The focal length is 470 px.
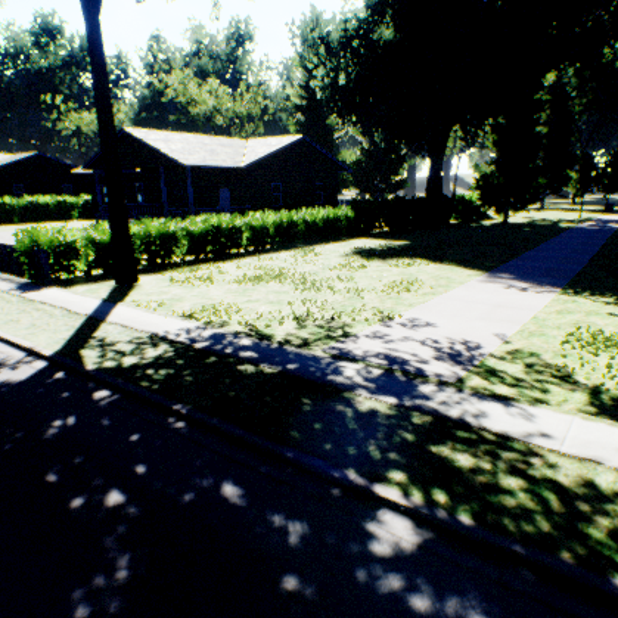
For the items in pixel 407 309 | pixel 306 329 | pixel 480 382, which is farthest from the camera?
pixel 407 309

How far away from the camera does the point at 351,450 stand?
5.97 m

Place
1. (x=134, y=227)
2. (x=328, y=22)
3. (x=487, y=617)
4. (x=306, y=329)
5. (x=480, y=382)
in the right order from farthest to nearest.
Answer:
(x=328, y=22), (x=134, y=227), (x=306, y=329), (x=480, y=382), (x=487, y=617)

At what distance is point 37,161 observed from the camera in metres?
52.1

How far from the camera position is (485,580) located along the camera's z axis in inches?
159

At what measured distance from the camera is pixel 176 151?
29.1 meters

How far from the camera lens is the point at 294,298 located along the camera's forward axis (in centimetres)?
1483

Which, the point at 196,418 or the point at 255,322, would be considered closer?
the point at 196,418

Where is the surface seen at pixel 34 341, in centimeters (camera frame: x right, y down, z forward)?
(-607, 76, 1064)

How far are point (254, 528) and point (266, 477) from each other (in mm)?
917

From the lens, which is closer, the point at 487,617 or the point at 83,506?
the point at 487,617

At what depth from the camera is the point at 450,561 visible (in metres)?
4.26

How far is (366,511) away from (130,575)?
7.88 feet

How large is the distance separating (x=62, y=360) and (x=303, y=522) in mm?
6743

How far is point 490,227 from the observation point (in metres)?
38.3

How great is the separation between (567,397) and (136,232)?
57.3 ft

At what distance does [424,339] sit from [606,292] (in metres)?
8.45

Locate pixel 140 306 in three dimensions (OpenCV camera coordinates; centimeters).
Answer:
(-488, -3, 1395)

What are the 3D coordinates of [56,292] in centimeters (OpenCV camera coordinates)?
(-814, -46, 1562)

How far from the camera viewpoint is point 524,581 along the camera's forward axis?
4.00 metres

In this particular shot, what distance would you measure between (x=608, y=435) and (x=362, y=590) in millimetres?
4335

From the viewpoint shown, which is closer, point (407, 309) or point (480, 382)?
point (480, 382)

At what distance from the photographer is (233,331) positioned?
1119 centimetres
